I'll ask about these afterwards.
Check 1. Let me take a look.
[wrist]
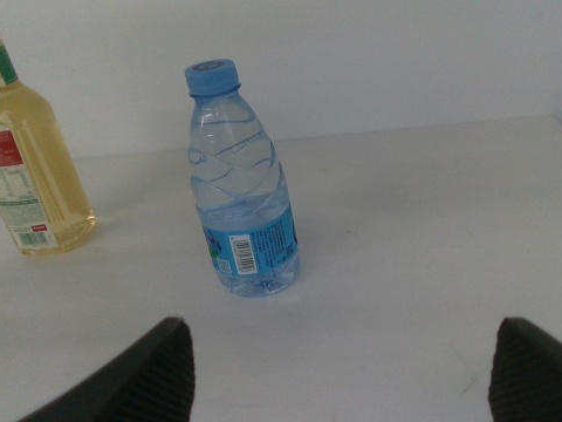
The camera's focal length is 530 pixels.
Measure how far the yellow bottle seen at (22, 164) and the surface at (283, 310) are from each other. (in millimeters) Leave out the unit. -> 247
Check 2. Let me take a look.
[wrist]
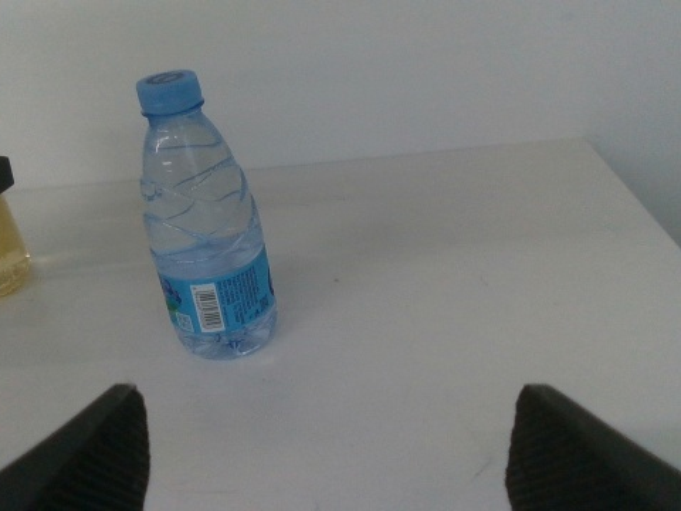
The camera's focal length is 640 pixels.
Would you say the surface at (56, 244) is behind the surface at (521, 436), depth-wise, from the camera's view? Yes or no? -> Yes
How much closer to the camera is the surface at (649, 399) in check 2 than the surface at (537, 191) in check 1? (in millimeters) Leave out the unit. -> 127
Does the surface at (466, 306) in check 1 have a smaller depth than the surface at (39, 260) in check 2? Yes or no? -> Yes
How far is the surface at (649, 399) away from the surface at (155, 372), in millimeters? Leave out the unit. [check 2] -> 271
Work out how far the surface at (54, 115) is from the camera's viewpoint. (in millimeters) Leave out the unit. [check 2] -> 616
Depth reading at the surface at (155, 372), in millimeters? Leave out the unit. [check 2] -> 384
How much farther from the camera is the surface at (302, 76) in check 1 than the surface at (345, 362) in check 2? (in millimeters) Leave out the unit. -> 232
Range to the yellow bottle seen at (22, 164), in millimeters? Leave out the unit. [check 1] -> 447
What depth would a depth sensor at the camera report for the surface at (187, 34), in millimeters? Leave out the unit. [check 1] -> 598
